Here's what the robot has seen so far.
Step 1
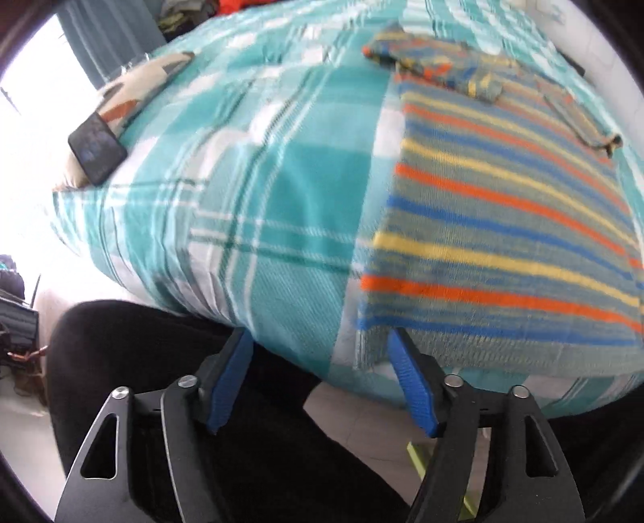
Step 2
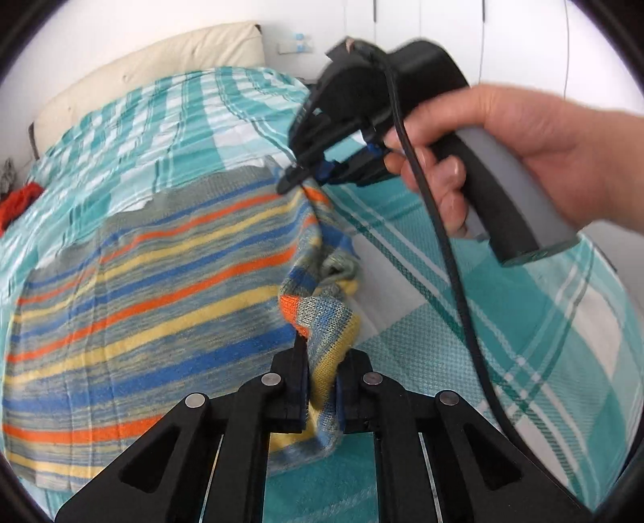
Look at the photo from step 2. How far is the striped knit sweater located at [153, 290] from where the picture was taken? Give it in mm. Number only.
156
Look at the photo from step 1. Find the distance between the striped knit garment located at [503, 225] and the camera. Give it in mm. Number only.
140
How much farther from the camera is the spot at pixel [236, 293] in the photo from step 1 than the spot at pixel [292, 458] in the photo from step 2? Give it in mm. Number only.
94
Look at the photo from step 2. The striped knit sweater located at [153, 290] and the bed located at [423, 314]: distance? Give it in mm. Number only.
191
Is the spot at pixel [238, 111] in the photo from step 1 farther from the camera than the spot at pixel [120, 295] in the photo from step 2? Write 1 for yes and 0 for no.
1
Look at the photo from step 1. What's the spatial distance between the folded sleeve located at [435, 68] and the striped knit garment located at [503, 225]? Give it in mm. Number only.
225
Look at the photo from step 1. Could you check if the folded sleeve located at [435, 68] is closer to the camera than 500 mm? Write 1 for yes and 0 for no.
1
